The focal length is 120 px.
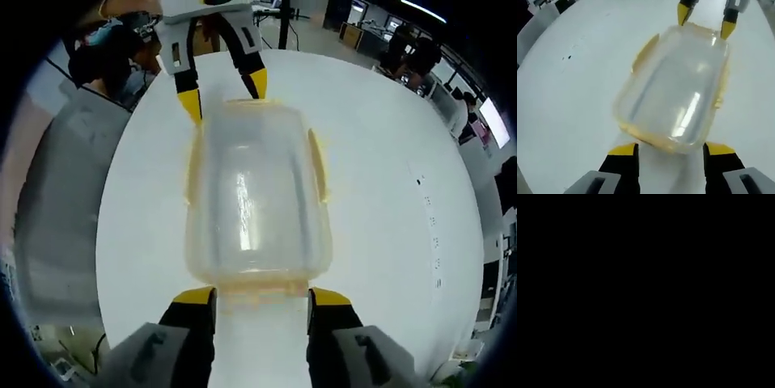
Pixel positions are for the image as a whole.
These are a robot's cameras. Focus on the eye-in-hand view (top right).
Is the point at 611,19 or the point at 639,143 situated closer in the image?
the point at 639,143

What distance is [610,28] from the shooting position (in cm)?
31.5

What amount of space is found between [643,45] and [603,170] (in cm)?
24.8

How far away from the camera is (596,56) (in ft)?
0.902

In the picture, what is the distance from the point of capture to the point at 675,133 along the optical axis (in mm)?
177

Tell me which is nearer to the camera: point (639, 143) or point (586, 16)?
point (639, 143)

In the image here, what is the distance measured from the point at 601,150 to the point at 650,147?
0.085 metres

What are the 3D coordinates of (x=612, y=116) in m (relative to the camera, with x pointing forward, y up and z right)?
(0.208, -0.034, -0.060)

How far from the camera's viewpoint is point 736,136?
0.153 metres

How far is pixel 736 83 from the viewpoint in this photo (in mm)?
186

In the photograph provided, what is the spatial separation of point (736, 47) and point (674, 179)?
30.7 centimetres

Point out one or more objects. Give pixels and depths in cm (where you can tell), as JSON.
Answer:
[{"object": "clear plastic container", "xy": [672, 89]}, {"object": "white round table", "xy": [568, 103], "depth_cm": 23.7}]

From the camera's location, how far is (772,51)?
191mm

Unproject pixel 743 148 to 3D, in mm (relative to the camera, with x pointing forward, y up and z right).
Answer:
(143, -91, 153)

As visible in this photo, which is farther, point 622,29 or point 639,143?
point 622,29

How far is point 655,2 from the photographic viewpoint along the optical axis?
35.0cm

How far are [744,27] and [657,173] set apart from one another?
0.441 meters

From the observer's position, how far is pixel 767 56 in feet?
0.623
